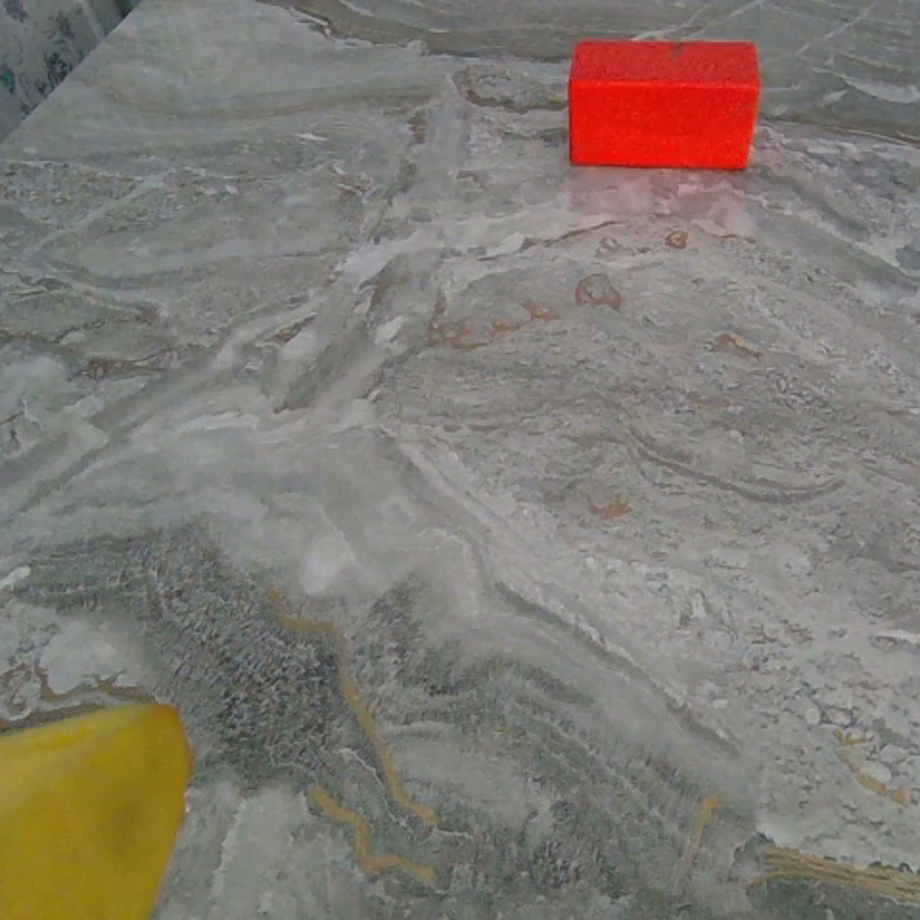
1. How far does the red block @ (664, 102) extend at its longest, in cm? Leave out the unit.
6.1
2. Does the red block @ (664, 102) surpass 2 cm in width?
Yes
